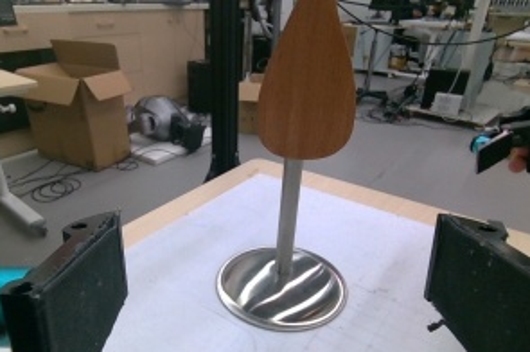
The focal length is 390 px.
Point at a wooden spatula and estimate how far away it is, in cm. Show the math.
Position in the image: (308, 99)
Edges: (265, 79), (353, 79)
Size in the image = 353 - 265 = 88 px
True size ≈ 6.4 cm
Depth = focal length · true size / size in the image = 390 · 6.4 / 88 = 28.4 cm
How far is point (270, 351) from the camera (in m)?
0.367
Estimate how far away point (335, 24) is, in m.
0.264
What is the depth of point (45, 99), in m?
2.064
